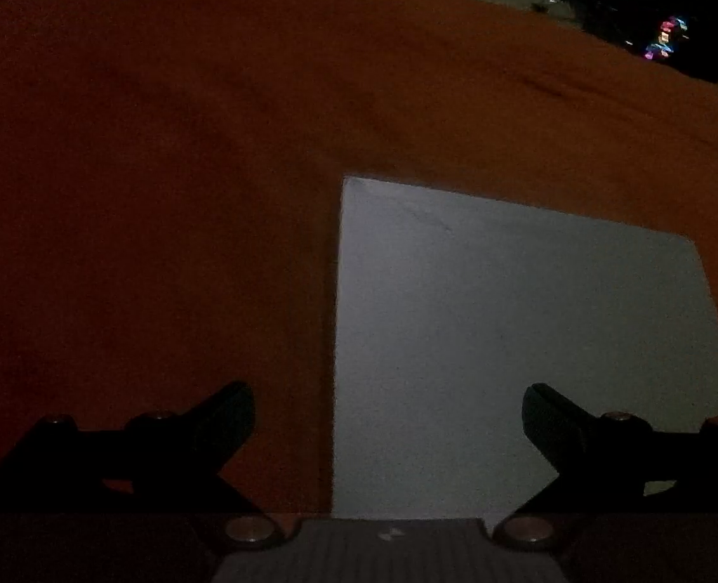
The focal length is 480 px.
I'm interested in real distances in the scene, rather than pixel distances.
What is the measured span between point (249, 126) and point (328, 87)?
0.301ft

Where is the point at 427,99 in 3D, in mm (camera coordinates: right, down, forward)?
(65, -188, 435)

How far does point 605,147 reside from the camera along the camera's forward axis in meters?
0.470

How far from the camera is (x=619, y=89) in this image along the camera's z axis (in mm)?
539

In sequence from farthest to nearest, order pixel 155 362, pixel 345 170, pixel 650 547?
pixel 345 170, pixel 155 362, pixel 650 547

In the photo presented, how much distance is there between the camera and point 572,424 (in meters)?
0.096

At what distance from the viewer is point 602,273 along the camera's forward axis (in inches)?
13.58

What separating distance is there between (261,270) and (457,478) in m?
0.186

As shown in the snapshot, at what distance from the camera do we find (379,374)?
0.919ft

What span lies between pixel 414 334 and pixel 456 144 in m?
0.209

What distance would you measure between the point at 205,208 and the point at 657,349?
366 millimetres

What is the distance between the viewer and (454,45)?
1.610ft

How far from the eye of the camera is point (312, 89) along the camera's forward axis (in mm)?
408

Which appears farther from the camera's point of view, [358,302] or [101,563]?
[358,302]

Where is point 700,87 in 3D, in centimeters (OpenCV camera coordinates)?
(59.5, -36.1, 61.6)

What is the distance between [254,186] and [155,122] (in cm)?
11.1

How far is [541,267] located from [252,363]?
0.715 ft

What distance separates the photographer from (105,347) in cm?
27.3

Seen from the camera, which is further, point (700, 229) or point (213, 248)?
point (700, 229)

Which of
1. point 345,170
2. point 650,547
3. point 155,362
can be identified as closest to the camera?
point 650,547

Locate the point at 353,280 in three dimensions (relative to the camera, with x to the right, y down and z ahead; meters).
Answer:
(-0.004, -0.007, 0.304)

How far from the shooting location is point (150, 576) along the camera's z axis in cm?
4.9

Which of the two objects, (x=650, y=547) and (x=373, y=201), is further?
(x=373, y=201)
